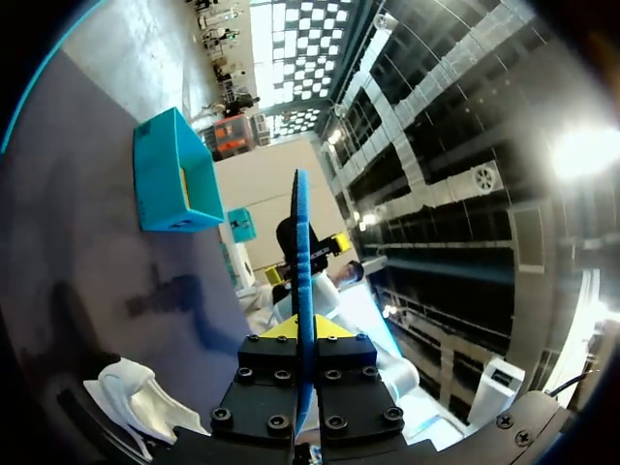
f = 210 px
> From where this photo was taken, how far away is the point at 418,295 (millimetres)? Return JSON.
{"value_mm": 5273}
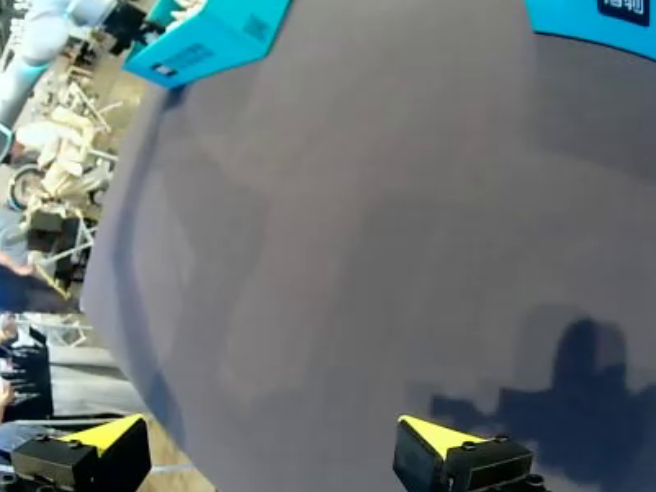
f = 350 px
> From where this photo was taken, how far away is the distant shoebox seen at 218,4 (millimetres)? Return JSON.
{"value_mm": 414}
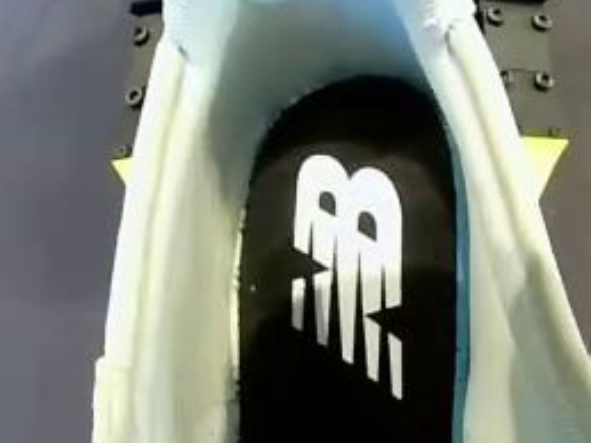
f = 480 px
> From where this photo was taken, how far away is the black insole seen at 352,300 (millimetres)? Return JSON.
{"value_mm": 113}
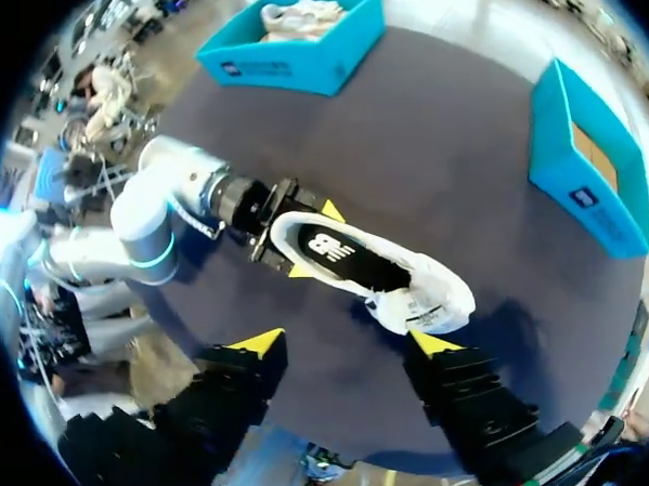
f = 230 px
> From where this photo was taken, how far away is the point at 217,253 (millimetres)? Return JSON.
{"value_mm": 408}
